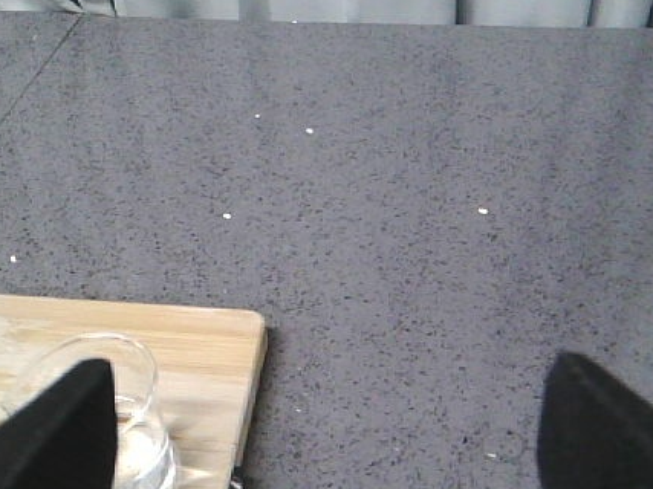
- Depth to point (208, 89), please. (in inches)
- The depth is 22.0 in.
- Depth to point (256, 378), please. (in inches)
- The depth is 13.8 in.
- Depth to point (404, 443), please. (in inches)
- The depth is 13.2 in.
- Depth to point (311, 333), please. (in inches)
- The depth is 15.0 in.
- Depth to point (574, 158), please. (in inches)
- The depth is 19.1 in.
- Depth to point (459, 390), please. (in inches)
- The depth is 14.0 in.
